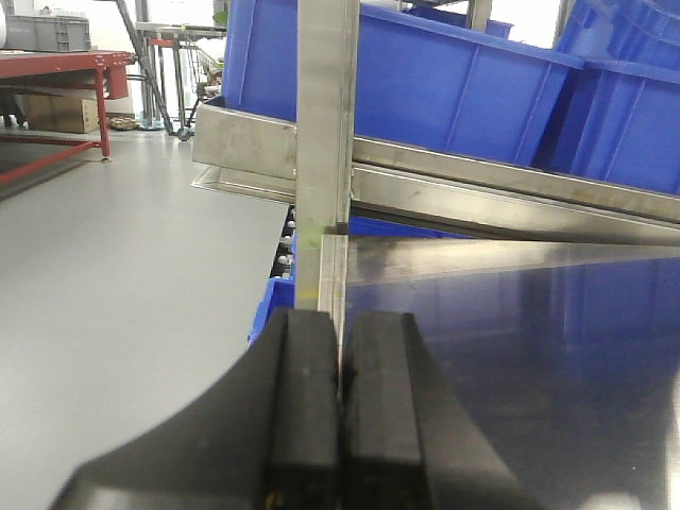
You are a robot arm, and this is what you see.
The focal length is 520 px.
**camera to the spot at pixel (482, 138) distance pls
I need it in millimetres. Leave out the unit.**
704

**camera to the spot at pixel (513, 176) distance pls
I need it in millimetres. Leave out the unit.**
620

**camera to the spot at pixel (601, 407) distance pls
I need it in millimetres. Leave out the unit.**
318

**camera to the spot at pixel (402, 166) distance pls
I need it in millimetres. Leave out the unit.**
618

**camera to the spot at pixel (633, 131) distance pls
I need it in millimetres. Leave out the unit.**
637

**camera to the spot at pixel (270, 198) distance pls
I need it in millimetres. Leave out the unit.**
631

